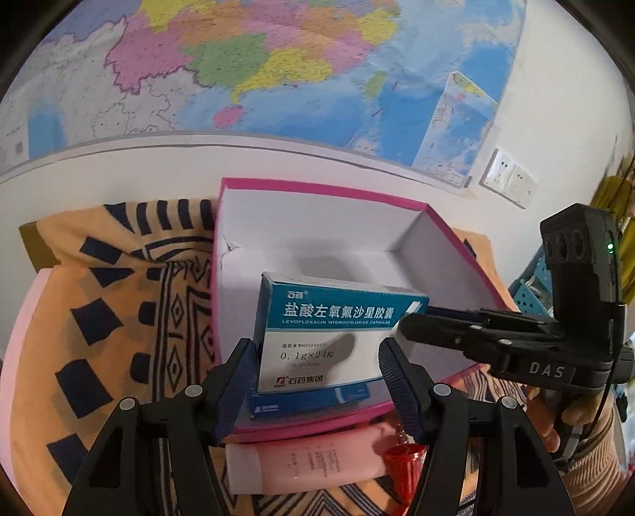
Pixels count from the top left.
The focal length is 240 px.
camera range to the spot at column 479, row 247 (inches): 18
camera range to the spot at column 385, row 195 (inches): 12
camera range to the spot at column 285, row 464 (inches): 5
